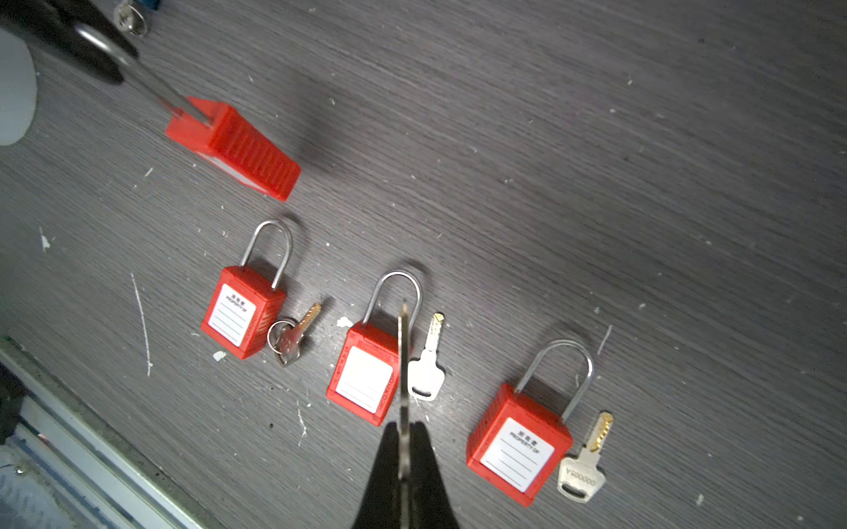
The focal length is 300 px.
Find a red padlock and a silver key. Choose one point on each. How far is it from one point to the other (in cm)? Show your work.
Red padlock: at (519, 443), depth ≈ 15.8 cm
Silver key: at (286, 349), depth ≈ 20.1 cm
Gap across the image ≈ 14.5 cm
Depth gap = 20.1 - 15.8 = 4.3 cm
Straight-line distance = sqrt(gap across the image^2 + depth gap^2) = sqrt(14.5^2 + 4.3^2) = 15.1 cm
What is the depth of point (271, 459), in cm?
22.0
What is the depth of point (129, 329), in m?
0.241
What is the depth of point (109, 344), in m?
0.247
